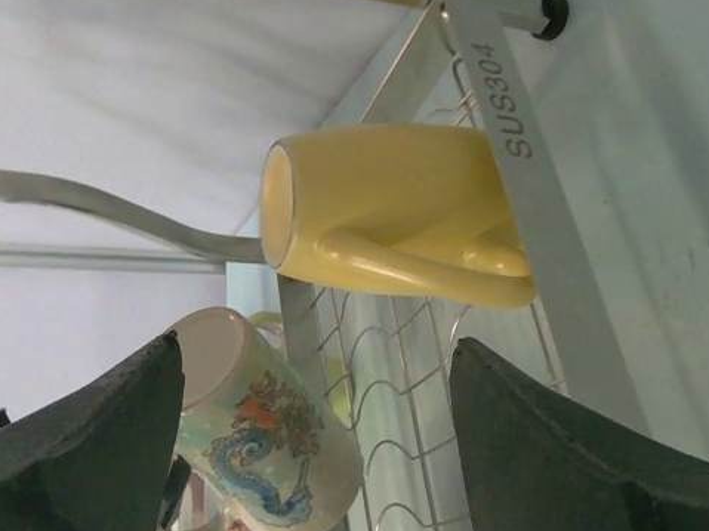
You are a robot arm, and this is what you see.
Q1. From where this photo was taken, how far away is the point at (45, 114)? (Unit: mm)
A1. It's 612 mm away.

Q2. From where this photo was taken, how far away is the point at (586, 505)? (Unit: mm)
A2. It's 75 mm away.

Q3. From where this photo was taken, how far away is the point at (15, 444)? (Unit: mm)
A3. It's 82 mm away.

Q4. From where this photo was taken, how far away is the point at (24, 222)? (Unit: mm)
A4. It's 875 mm away.

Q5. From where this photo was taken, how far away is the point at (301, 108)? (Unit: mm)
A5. It's 645 mm away.

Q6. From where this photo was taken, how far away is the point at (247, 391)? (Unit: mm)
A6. It's 335 mm away.

